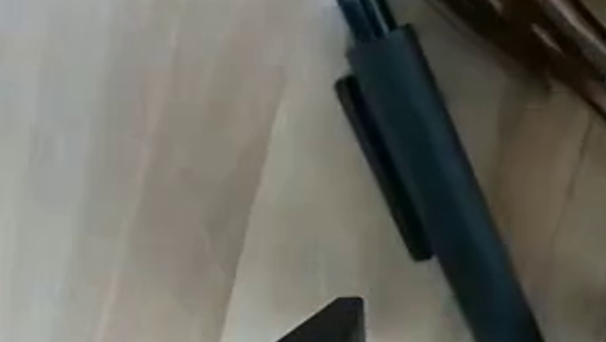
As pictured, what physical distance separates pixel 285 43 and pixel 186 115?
0.018 metres

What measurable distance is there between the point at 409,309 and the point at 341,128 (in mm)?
28

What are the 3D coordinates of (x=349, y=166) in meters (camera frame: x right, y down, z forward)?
(0.007, -0.001, 0.099)

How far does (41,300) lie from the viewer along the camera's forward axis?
0.113m

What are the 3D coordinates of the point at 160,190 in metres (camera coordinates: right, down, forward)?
(-0.020, 0.003, 0.106)

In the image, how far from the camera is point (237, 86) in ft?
0.329

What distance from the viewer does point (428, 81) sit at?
0.307 feet

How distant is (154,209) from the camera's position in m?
0.106

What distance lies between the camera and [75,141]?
0.107 meters

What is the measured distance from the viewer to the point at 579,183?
0.304 ft

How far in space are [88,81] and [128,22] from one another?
1.0 centimetres

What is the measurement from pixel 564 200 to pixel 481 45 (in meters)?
0.025

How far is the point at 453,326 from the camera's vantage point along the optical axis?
100 millimetres

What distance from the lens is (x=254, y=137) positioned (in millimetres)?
101

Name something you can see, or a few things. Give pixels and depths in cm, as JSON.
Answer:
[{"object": "brown pen", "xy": [600, 58], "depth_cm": 8.5}]
